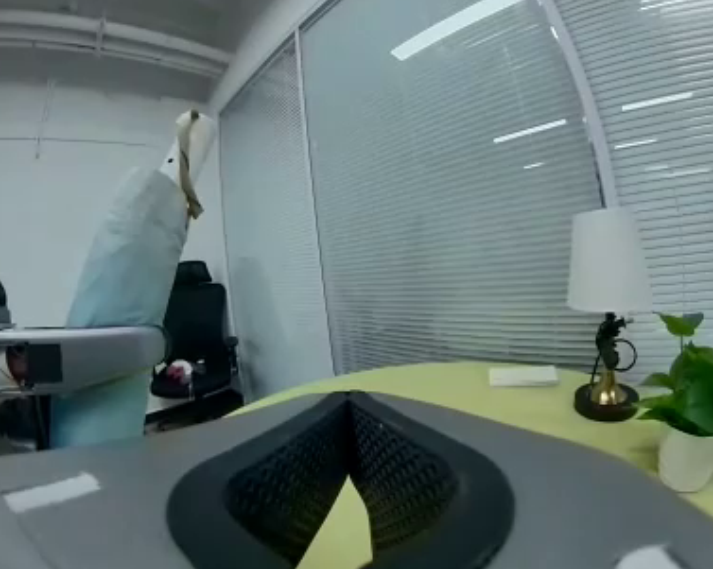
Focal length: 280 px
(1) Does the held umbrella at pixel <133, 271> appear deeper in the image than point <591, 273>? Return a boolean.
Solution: False
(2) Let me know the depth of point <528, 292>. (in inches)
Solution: 29.1
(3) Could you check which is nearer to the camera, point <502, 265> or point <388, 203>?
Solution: point <502, 265>
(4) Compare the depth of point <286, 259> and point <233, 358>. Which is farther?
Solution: point <233, 358>
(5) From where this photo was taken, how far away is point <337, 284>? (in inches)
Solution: 49.2
